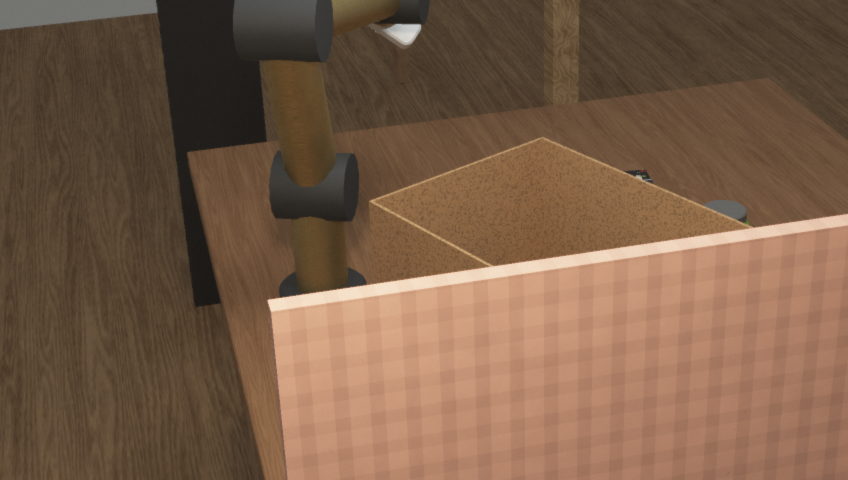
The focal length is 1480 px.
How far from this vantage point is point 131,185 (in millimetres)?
4718

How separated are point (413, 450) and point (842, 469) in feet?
1.42

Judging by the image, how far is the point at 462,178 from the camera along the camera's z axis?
197.9cm

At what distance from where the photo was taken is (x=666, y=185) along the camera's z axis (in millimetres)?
2410

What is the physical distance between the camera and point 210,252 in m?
2.28

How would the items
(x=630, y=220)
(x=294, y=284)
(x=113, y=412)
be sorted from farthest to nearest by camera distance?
(x=113, y=412) → (x=294, y=284) → (x=630, y=220)

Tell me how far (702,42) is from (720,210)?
12.465ft

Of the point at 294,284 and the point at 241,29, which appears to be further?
the point at 294,284

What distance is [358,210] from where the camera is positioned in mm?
2371

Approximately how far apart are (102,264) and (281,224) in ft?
6.67

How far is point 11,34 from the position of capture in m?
6.08

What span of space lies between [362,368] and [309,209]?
0.76m

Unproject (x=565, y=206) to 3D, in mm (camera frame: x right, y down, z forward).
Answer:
(197, -47, 2056)

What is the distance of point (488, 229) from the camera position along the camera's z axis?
204.4 cm

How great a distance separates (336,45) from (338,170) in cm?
390.8

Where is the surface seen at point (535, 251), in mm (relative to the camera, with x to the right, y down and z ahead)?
(160, 16, 2121)

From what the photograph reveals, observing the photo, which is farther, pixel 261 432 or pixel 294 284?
pixel 294 284

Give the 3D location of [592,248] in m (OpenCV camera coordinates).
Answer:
(0.232, 0.012, 2.038)

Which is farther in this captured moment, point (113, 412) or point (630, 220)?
point (113, 412)

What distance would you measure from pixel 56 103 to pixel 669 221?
3878 mm

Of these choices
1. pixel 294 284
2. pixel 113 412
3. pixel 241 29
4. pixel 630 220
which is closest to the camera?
pixel 241 29

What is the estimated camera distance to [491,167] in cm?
200.6

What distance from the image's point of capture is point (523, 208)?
2.07m
